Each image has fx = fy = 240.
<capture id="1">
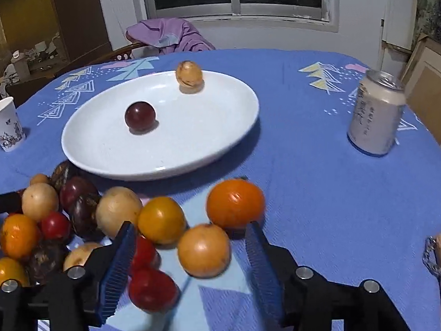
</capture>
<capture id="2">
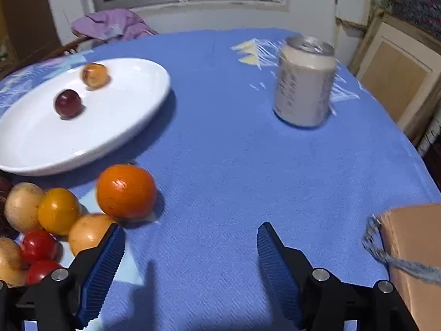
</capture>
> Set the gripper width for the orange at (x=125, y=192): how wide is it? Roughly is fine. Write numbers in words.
five centimetres
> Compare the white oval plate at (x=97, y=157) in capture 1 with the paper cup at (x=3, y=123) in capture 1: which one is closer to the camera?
the white oval plate
